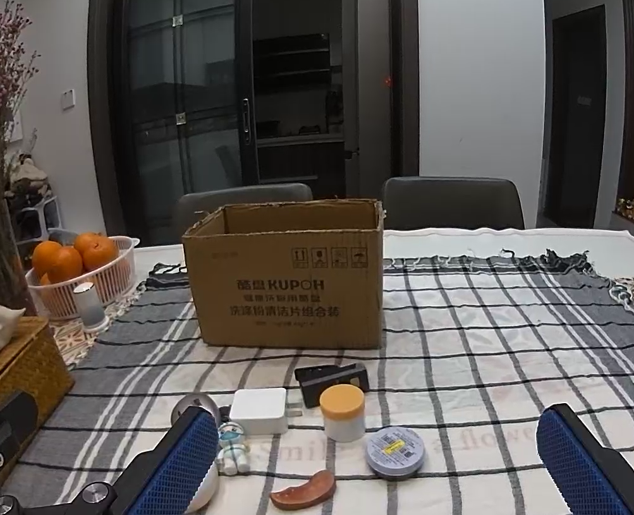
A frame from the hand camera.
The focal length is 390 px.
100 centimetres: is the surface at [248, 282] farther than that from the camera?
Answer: nope
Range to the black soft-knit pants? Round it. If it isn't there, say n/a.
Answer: n/a
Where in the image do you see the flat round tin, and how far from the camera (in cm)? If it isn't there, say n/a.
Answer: [394, 450], 29 centimetres
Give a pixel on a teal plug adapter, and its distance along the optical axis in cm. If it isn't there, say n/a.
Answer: n/a
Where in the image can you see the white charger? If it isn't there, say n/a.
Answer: [259, 411]
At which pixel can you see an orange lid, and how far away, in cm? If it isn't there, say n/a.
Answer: [342, 411], 31 centimetres
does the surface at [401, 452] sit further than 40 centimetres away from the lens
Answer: nope
